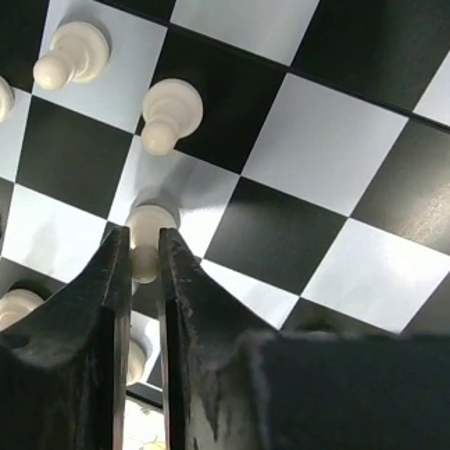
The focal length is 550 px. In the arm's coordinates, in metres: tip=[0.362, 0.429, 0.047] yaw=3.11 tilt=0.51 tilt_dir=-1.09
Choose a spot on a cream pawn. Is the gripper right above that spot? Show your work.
Cream pawn: pixel (150, 222)
Where the gripper would land: (146, 235)
Error right in the image ≈ 0.000 m
Error up in the image ≈ 0.001 m
Image right, in the arm's axes = (cos(yaw), sin(yaw)) = (cos(3.11), sin(3.11)) = (-1.000, 0.032)
Image up, in the arm's axes = (-sin(yaw), cos(yaw)) = (-0.032, -1.000)
Move = error right * image right + error up * image up = 0.000 * (-1.000, 0.032) + 0.001 * (-0.032, -1.000) = (0.000, -0.001) m
Target = tip + move = (0.362, 0.429) + (0.000, -0.001) = (0.362, 0.428) m
Distance to move = sqrt(0.000^2 + (-0.001)^2) = 0.001 m
Lined up (within 0.02 m)? 0.001 < 0.02, so yes
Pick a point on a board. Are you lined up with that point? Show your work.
Board: pixel (365, 0)
Where the gripper would land: (146, 235)
Error right in the image ≈ 0.049 m
Error up in the image ≈ 0.064 m
Image right, in the arm's axes = (cos(yaw), sin(yaw)) = (cos(3.11), sin(3.11)) = (-1.000, 0.032)
Image up, in the arm's axes = (-sin(yaw), cos(yaw)) = (-0.032, -1.000)
Move = error right * image right + error up * image up = 0.049 * (-1.000, 0.032) + 0.064 * (-0.032, -1.000) = (-0.051, -0.062) m
Target = tip + move = (0.362, 0.429) + (-0.051, -0.062) = (0.311, 0.367) m
Distance to move = sqrt((-0.051)^2 + (-0.062)^2) = 0.080 m
Lined up (within 0.02 m)? 0.080 >= 0.02, so no
